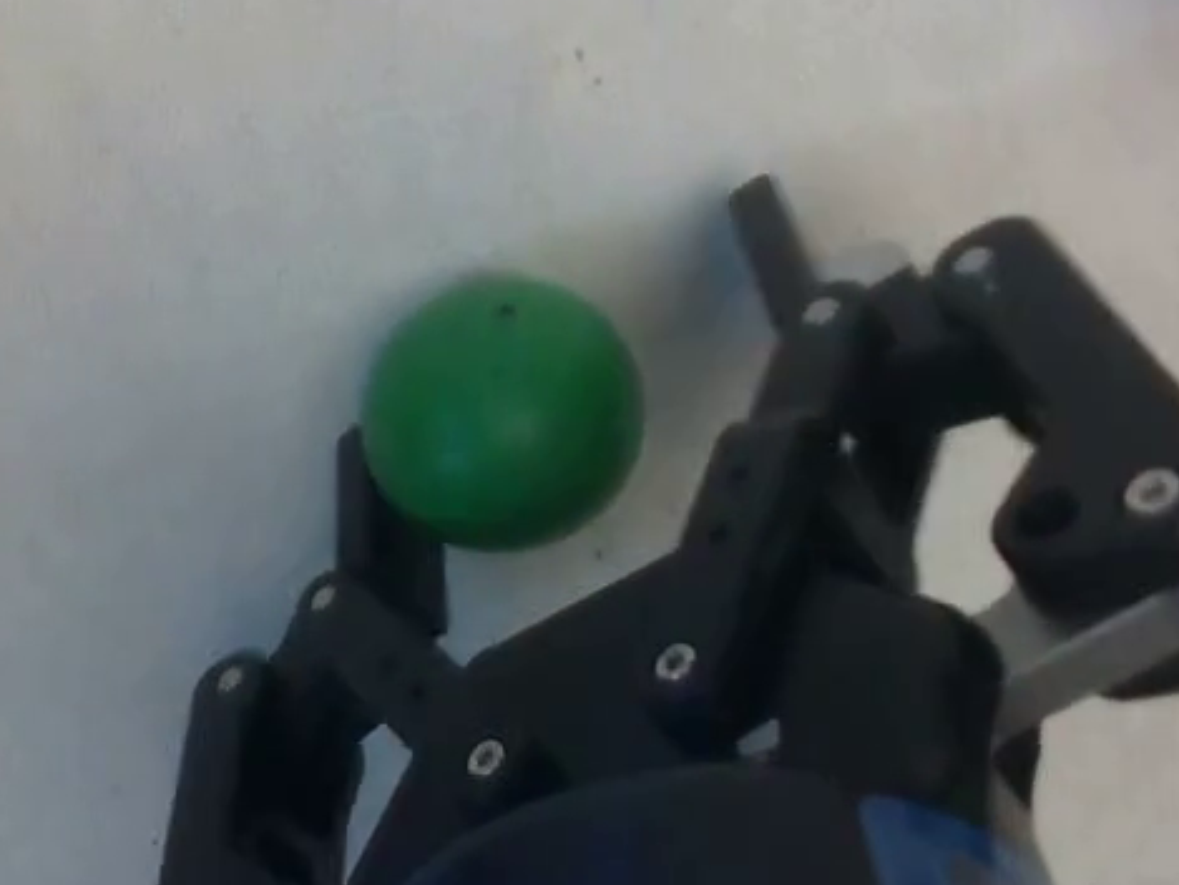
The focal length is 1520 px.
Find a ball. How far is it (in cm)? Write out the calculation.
Position in the image: (504, 411)
Edge pixels: (418, 526), (585, 303)
Size in the image = √((585 − 418)² + (526 − 303)²) = 279 px
Real size ≈ 4.2 cm
Depth = focal length × real size / size in the image = 1520 × 4.2 / 279 = 22.9 cm
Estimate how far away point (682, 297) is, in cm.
25.4
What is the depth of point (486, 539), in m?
0.235
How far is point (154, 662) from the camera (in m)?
0.295
